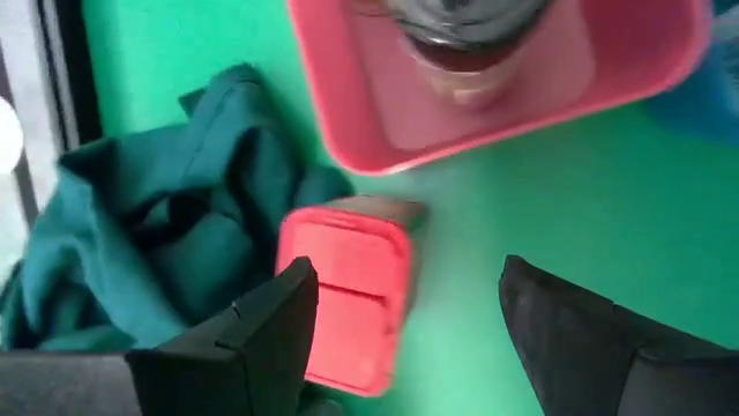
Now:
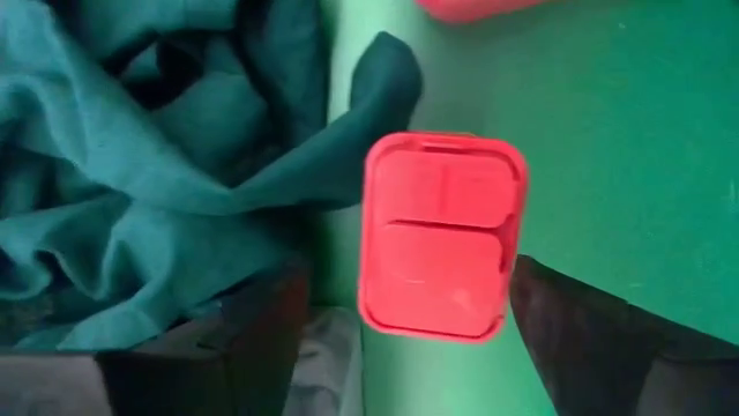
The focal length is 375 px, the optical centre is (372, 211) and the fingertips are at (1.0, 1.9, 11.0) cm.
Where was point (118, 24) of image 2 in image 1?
[139, 188]
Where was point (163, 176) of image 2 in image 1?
[158, 327]
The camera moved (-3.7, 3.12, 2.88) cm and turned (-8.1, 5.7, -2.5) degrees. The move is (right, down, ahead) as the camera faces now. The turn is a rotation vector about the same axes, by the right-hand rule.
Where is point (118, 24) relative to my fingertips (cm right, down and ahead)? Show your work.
Same point in image 1: (139, 188)
Lens distortion: small
Without the rotation = (139, 188) rotated by (8.1, -5.7, 2.5) degrees = (80, 118)
Shift in y = 118 - 24 = 94 px
Pixels from centre = 118 - 211 = -93 px
Depth = (focal length × move down - pixels from centre × move ahead) / shift = (375 × 3.12 - (-93) × 2.88) / 94 = (1170 - (-267.84)) / 94 = 1437.84 / 94 = 15.3 cm
Right of the camera ≈ -10.5 cm
Down from the camera ≈ -7.7 cm
Offset = (right, down, depth) - fingertips = (-10.5, -7.7, 15.3) - (1.0, 1.9, 11.0) = (-11.5, -9.6, 4.3) cm
If I closed now, would that point be between the fingertips? no
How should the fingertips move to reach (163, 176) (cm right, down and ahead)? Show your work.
Same point in image 1: (158, 327)
Lens distortion: small
Without the rotation = (158, 327) rotated by (8.1, -5.7, 2.5) degrees = (110, 266)
Shift in y = 266 - 176 = 90 px
Pixels from centre = 266 - 211 = 55 px
Depth = (focal length × move down - pixels from centre × move ahead) / shift = (375 × 3.12 - 55 × 2.88) / 90 = (1170 - 158.4) / 90 = 1011.6 / 90 = 11.2 cm
Right of the camera = (x - centre x) × depth / focal length = (163 - 372) × 11.2 / 375 = -6.2 cm
Down from the camera = (y - centre y) × depth / focal length = (176 - 211) × 11.2 / 375 = -1.0 cm
Offset = (right, down, depth) - fingertips = (-6.2, -1.0, 11.2) - (1.0, 1.9, 11.0) = (-7.2, -2.9, 0.2) cm
If I closed now, would that point be between the fingertips? no
